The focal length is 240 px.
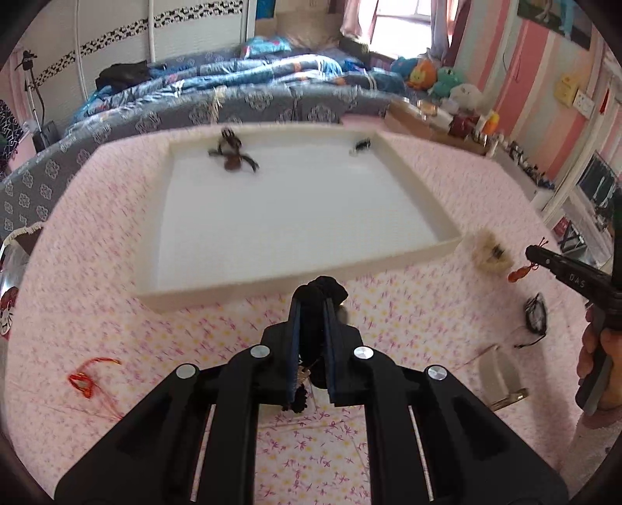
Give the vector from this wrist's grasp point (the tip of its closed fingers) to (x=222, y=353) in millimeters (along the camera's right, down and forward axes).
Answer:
(-70, 49, 38)

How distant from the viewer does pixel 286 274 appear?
185 mm

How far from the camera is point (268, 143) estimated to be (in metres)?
0.338

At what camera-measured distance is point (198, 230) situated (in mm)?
236

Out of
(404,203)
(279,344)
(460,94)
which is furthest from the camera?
(460,94)

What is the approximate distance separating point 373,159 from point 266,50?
6.732ft

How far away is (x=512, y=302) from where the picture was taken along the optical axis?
0.232 m

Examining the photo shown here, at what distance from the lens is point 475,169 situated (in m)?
0.437

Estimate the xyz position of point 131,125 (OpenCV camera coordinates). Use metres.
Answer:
(-0.538, -0.368, 0.501)

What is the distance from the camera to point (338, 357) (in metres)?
0.075

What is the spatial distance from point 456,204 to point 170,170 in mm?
434

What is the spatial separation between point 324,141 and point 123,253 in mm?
328

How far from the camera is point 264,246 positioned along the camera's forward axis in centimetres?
23.6

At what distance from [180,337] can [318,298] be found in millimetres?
133

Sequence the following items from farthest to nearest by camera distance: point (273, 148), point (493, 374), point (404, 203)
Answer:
point (273, 148) > point (404, 203) > point (493, 374)

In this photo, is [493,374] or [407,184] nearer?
[493,374]

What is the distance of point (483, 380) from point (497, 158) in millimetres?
781

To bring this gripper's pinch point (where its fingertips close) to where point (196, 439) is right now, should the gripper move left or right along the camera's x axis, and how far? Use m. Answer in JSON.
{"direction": "left", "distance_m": 0.032}

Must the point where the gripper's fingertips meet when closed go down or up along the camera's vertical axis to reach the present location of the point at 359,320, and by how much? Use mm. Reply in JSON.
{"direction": "down", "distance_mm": 29}

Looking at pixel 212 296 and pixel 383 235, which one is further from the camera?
pixel 383 235

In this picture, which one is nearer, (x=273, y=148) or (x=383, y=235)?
(x=383, y=235)

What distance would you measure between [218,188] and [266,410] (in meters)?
0.248

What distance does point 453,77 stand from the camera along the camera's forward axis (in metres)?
0.835

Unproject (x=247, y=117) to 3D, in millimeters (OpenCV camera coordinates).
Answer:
(-191, -395, 632)

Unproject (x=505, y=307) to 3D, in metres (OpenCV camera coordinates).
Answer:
(0.250, 0.076, 0.227)

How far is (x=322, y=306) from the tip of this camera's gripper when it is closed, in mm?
19

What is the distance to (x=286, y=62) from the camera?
3.460 feet
